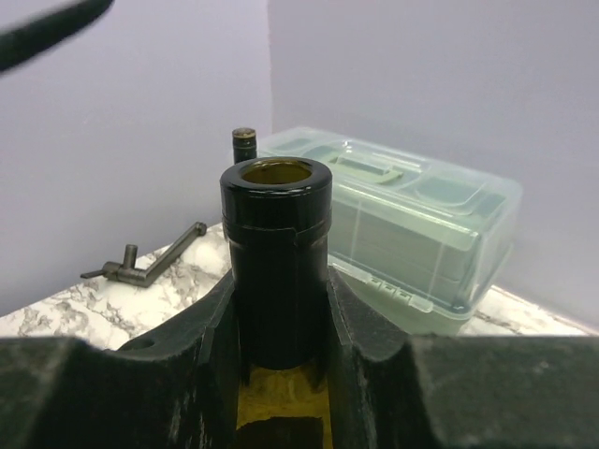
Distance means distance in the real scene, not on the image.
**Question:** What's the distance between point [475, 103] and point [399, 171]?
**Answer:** 177 millimeters.

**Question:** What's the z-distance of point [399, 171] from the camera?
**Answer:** 515 millimeters.

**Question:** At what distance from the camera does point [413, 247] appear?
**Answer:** 425 millimeters.

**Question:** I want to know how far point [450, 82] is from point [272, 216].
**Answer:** 581 millimeters.

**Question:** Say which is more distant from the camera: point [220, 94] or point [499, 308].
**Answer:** Point [220, 94].

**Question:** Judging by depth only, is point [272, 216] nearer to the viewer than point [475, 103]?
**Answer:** Yes.

